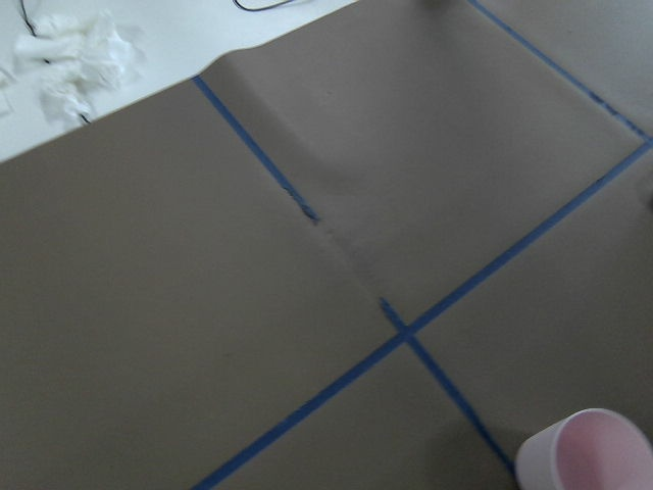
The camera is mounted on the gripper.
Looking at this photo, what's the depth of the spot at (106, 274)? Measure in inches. 17.7 inches
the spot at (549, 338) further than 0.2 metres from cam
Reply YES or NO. YES
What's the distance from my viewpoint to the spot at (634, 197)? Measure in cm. 53.3 centimetres
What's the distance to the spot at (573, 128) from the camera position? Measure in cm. 57.4 centimetres
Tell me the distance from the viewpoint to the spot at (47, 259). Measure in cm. 45.1 centimetres
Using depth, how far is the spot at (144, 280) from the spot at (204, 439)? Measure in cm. 15.7 centimetres
